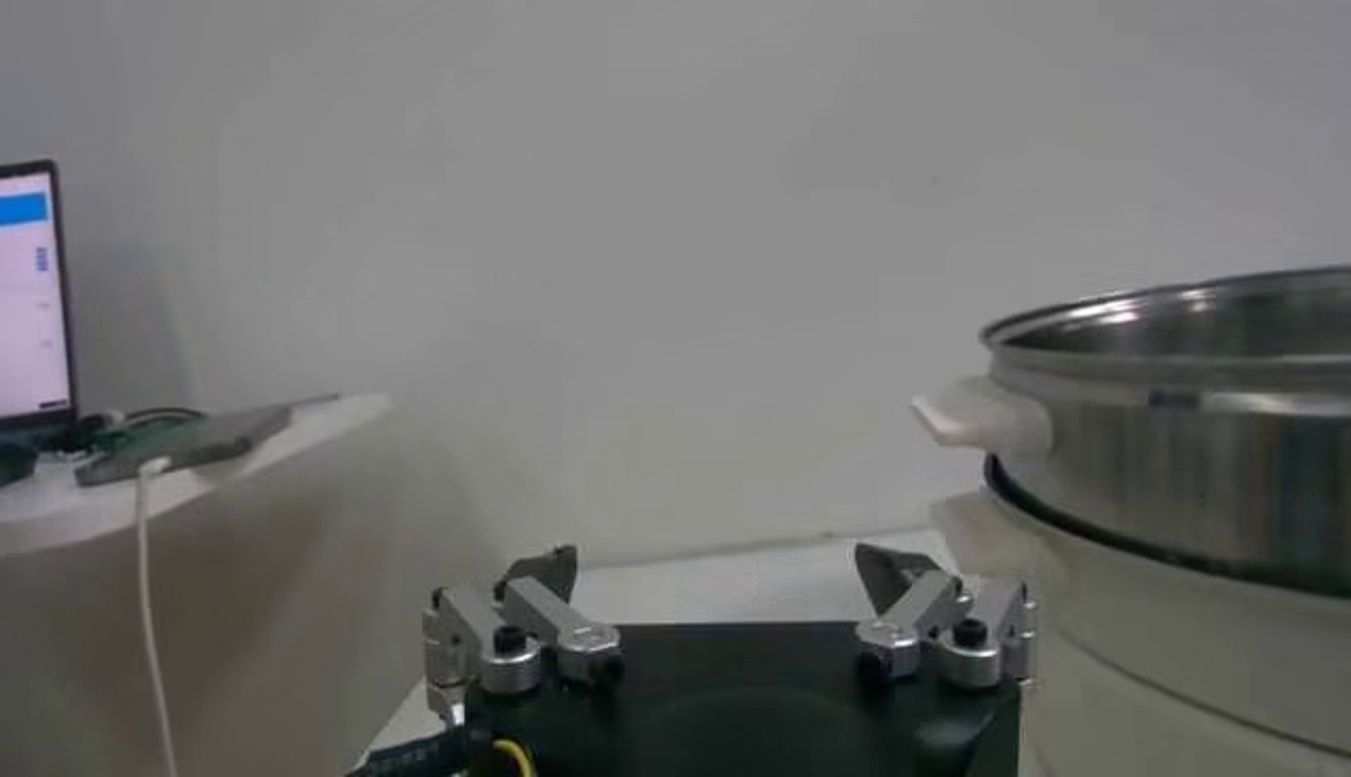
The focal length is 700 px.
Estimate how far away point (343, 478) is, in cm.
71.4
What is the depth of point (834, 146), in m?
0.624
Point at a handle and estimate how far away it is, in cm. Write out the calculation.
Location: (974, 414)
Opposite edges: (912, 403), (1050, 425)
Size in the image = sqrt((1050 - 912)^2 + (425 - 403)^2) = 140 px
Physical size ≈ 6.1 cm
Depth = focal length * physical size / size in the image = 700 * 6.1 / 140 = 30.5 cm
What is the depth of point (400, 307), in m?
0.679
